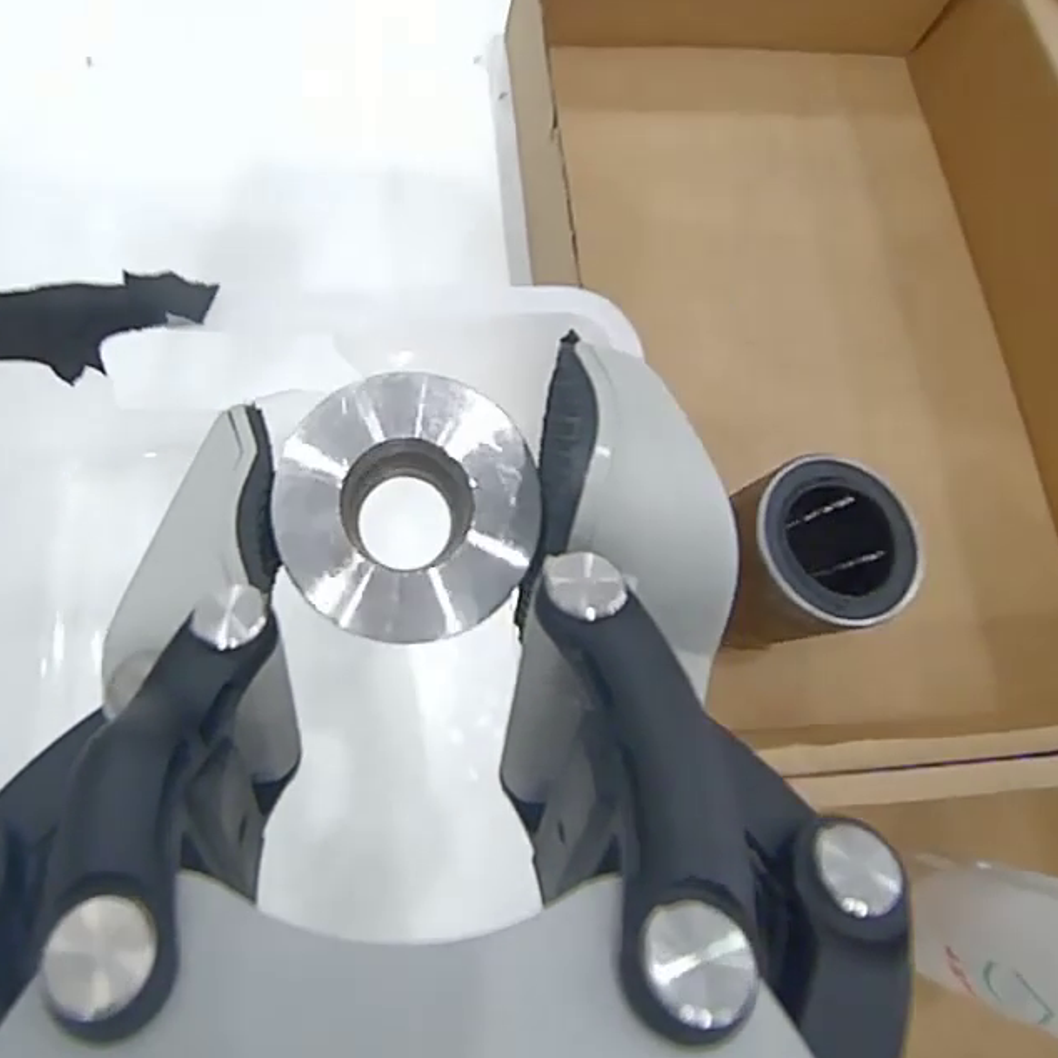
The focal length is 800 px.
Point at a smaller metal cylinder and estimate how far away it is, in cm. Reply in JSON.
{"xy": [830, 551], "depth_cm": 24.5}
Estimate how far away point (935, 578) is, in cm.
29.7
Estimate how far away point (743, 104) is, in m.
0.37
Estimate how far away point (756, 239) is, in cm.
34.4
